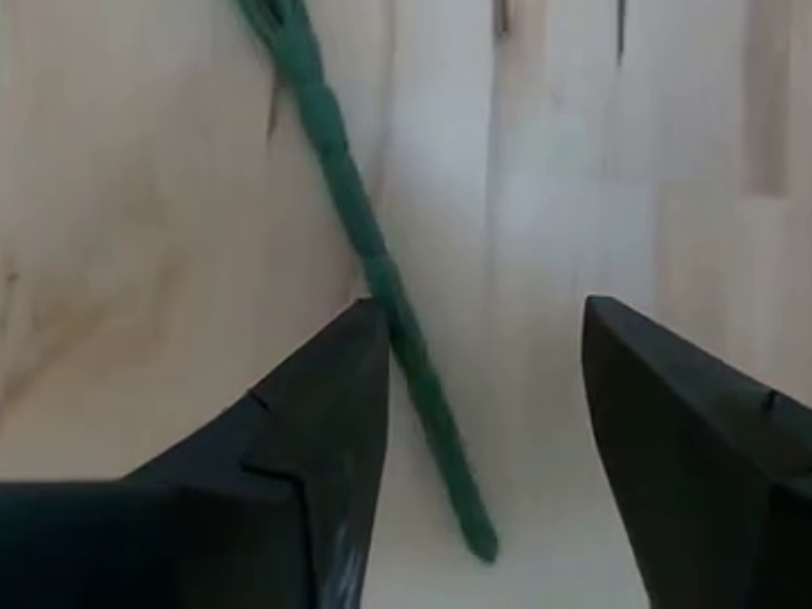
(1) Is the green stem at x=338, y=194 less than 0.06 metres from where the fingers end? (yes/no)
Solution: yes
